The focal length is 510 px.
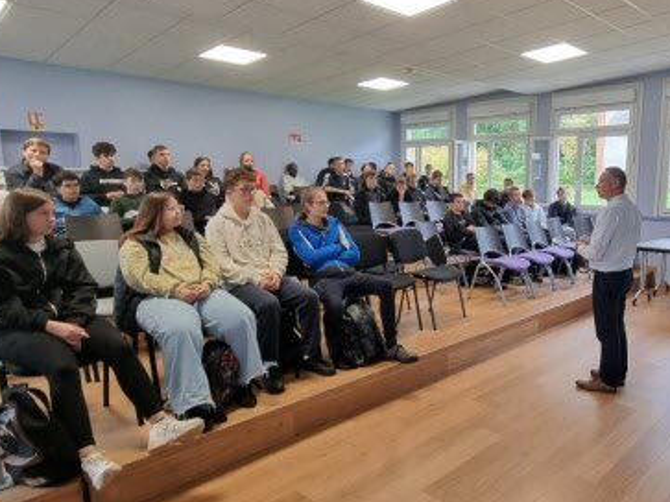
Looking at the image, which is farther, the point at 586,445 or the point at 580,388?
the point at 580,388

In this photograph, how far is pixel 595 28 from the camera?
453 centimetres

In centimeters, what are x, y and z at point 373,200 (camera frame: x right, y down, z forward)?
(55, -63, 639)

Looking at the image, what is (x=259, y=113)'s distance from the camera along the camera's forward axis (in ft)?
29.7

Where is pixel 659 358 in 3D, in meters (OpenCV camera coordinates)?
(2.53, 0.85, 3.49)

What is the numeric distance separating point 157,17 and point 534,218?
4431 millimetres

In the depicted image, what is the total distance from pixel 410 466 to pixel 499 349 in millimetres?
1762

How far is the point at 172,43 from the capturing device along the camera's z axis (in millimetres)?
6007

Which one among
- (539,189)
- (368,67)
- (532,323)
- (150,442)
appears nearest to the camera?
(150,442)

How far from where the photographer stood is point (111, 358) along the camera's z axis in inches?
97.1

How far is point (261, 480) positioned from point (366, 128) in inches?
343

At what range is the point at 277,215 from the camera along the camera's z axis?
171 inches

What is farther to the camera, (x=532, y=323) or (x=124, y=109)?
(x=124, y=109)

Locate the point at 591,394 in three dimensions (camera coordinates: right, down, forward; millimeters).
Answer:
(1649, 923, 2964)

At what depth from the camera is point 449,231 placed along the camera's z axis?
18.6 ft

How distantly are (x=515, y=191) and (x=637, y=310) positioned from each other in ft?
7.23

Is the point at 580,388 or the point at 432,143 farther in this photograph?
the point at 432,143

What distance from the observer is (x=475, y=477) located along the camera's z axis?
2190 millimetres

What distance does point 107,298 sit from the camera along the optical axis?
3.57 metres

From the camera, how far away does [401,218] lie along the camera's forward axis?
19.5 ft

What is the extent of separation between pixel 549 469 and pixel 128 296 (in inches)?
88.0

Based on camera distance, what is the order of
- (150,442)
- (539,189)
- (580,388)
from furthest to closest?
(539,189) → (580,388) → (150,442)

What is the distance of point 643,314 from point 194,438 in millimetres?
4580
